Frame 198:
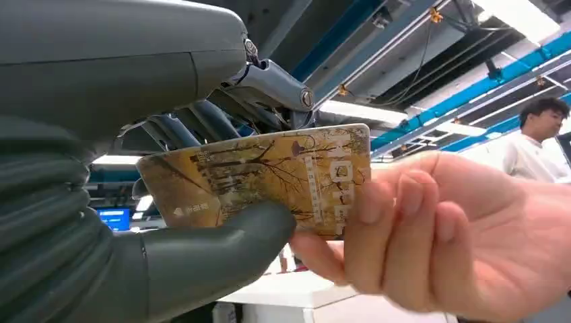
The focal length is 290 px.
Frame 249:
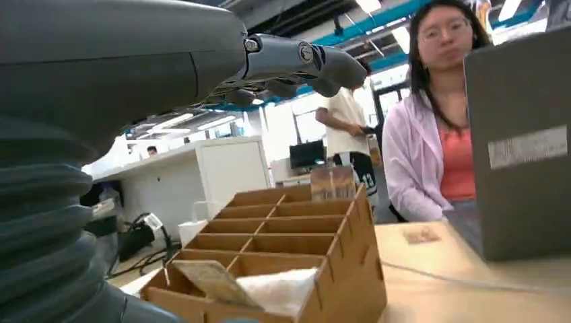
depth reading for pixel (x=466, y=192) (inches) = 29.4
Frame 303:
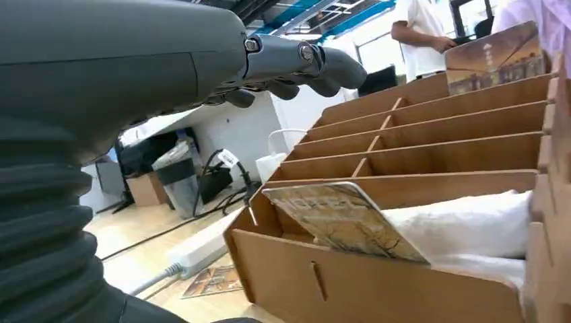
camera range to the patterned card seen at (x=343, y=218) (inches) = 4.7
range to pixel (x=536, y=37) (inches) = 7.0
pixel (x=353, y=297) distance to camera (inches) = 6.0
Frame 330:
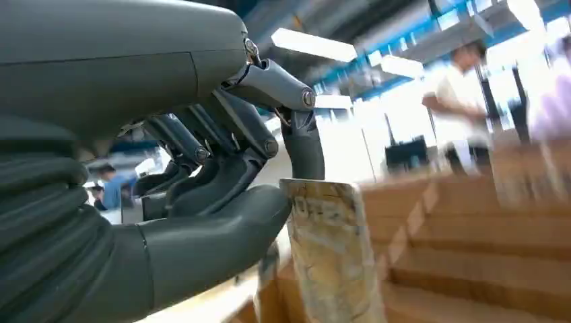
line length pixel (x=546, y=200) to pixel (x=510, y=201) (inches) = 0.7
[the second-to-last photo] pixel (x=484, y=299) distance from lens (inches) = 4.1
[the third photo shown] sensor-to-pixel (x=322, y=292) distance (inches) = 6.6
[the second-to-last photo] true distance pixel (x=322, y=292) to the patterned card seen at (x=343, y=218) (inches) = 2.8
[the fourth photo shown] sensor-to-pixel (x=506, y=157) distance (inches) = 7.4
